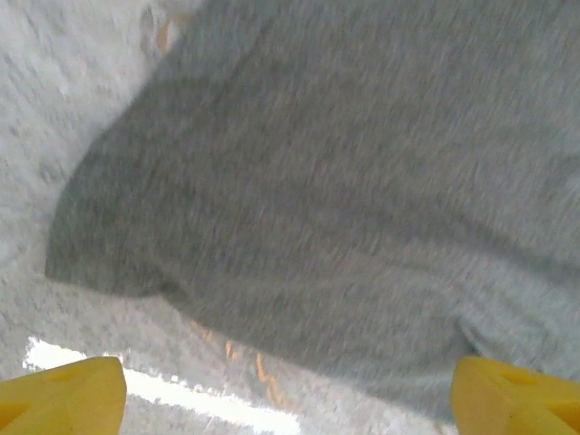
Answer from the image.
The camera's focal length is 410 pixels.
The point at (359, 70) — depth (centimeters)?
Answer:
16.1 centimeters
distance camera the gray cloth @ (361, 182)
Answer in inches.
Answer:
6.7 inches
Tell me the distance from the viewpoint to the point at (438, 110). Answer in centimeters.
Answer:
17.6 centimeters
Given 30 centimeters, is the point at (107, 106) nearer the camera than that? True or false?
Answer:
true
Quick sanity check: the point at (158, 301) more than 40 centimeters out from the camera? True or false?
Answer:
false
